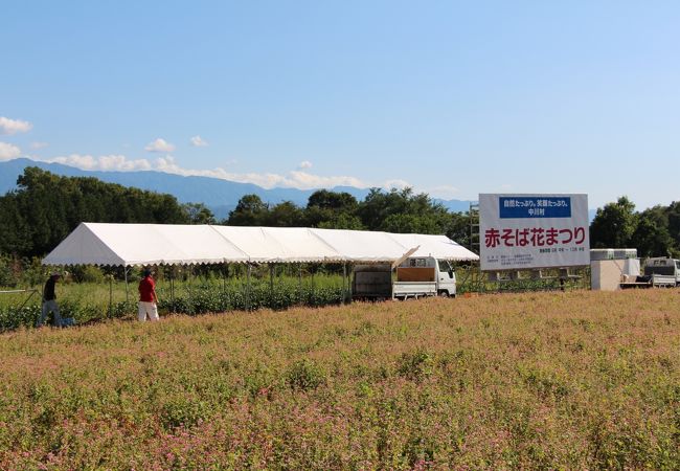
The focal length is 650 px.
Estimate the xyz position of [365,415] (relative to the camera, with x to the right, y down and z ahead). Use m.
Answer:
(0.27, 1.90, 6.88)

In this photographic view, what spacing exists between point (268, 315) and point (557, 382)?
34.2 ft

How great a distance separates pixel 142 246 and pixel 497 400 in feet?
43.4

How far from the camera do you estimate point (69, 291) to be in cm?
2291

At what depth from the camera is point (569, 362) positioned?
32.7 feet

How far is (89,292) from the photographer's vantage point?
917 inches

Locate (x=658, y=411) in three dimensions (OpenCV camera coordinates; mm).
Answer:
(3421, 1893, 6980)

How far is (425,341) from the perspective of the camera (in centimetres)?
1195

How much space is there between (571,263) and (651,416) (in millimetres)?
25430

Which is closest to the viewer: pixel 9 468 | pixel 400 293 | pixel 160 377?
pixel 9 468

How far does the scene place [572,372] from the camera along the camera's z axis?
9.39 m

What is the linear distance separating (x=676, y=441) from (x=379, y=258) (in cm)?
1905

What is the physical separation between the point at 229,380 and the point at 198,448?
9.43 ft

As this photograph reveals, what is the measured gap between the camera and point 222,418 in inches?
289

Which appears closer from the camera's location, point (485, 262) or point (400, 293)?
point (400, 293)

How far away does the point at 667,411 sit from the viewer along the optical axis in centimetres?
694

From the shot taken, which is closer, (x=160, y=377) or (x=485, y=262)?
(x=160, y=377)

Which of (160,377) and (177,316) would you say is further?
(177,316)

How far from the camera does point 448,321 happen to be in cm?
1576

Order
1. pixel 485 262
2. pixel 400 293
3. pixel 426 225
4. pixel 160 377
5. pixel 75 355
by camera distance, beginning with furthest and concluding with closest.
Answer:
pixel 426 225 > pixel 485 262 > pixel 400 293 > pixel 75 355 > pixel 160 377

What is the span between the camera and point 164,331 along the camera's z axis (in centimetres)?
1510

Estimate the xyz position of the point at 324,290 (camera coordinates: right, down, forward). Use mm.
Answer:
(-643, 2329, 27562)

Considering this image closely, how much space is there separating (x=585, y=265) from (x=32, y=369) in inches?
1059
